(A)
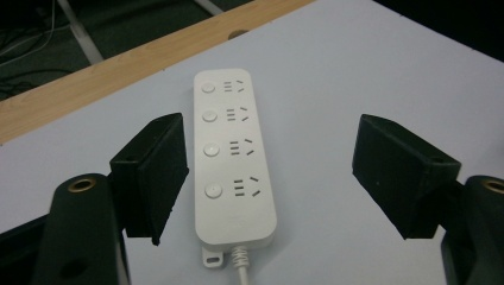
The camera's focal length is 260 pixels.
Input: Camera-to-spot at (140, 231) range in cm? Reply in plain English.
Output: That's 7.9 cm.
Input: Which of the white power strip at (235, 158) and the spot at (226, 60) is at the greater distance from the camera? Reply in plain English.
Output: The spot at (226, 60) lies farther out.
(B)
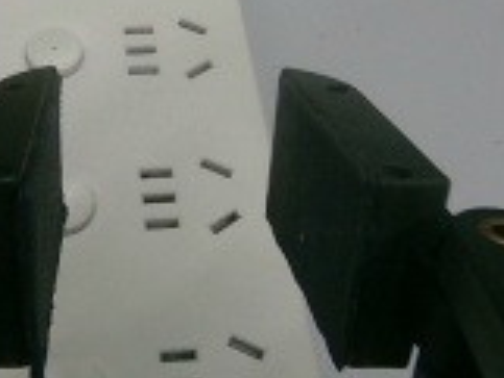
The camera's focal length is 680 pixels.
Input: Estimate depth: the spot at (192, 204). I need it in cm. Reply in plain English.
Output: 15.8 cm, roughly.
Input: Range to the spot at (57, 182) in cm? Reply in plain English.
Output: That's 10.0 cm.
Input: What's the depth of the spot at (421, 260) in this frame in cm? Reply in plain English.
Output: That's 8.7 cm.
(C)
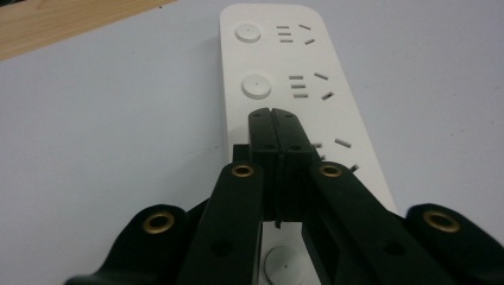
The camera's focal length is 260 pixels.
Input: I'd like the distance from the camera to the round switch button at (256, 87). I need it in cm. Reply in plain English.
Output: Around 13.3 cm.
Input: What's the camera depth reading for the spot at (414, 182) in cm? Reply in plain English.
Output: Estimated at 15.0 cm.
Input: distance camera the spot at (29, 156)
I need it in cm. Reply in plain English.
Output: That's 14.0 cm.
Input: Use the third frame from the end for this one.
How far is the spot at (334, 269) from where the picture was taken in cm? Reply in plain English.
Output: About 22.1 cm from the camera.
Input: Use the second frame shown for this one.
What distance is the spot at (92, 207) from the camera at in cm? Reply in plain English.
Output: Maybe 15.2 cm.
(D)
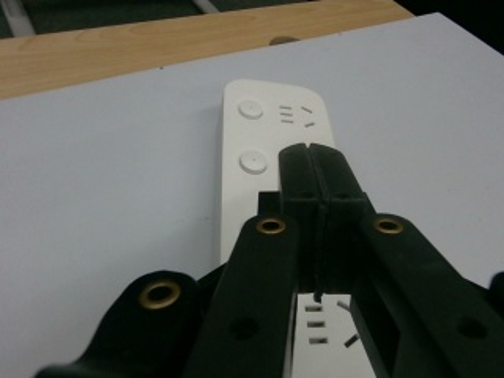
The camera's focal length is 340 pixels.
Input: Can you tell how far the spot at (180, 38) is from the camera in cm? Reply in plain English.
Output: I'd say 33.5 cm.
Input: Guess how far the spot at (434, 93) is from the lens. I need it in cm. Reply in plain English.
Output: It's 31.8 cm away.
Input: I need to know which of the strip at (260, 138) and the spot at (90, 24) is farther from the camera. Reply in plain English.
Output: It would be the spot at (90, 24).
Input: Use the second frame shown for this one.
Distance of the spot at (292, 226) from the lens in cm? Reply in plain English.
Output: About 10.4 cm from the camera.
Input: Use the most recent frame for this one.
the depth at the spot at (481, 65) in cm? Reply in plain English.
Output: Somewhere near 37.4 cm.
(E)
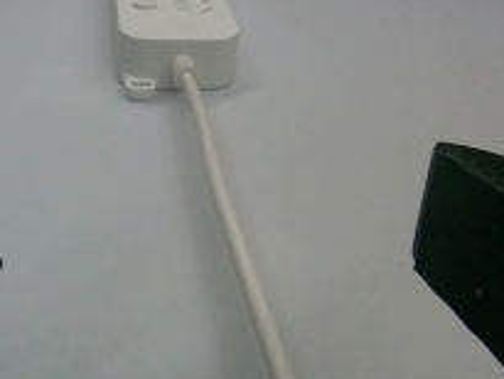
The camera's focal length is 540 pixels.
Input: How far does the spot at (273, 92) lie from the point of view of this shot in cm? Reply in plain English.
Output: Estimated at 31.6 cm.
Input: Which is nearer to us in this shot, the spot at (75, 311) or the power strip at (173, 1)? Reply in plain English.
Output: the spot at (75, 311)
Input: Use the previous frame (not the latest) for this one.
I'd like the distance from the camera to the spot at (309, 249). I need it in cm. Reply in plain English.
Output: Approximately 8.4 cm.
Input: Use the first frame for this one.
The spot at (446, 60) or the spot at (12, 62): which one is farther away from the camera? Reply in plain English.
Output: The more distant is the spot at (12, 62).
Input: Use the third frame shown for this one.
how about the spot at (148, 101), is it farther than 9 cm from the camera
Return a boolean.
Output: true
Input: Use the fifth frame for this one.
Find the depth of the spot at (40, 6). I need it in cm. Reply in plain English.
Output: Around 36.9 cm.
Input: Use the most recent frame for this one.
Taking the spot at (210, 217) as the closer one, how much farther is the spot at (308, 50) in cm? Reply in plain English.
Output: My estimate is 13.2 cm.
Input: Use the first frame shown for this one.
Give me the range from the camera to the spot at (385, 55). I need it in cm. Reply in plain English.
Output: Close to 38.9 cm.
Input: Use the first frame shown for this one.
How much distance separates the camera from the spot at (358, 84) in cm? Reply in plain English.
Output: 35.1 cm from the camera.
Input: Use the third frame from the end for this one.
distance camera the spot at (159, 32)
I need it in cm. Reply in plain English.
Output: Estimated at 19.8 cm.
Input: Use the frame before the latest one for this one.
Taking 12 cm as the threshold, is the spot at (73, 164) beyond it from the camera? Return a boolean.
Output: true
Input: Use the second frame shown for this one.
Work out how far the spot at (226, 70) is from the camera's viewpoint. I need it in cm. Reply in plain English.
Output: 17.6 cm, roughly.
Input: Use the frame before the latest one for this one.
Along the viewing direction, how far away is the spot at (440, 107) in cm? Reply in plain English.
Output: 30.5 cm.
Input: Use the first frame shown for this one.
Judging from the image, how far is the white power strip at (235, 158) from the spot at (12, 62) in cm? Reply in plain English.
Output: Close to 187.6 cm.
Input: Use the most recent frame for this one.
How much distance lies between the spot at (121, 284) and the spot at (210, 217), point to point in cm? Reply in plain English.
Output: Close to 5.1 cm.
